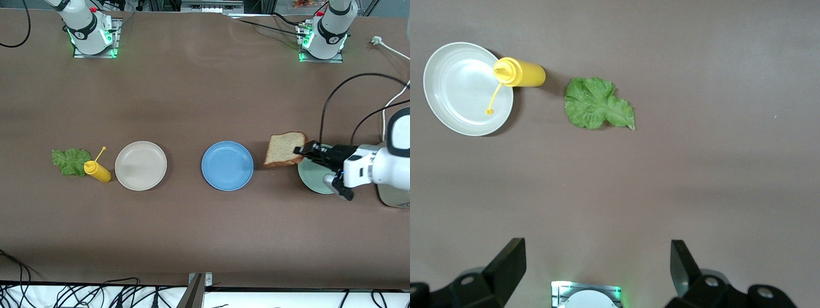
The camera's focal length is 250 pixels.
depth to the lettuce at (598, 104)	54.6 centimetres.
point (800, 173) z distance from camera	57.6 centimetres.
depth of point (749, 25)	50.1 centimetres.
point (533, 162) z distance from camera	60.0 centimetres.
depth at point (531, 271)	68.4 centimetres.
point (555, 165) depth	59.9 centimetres.
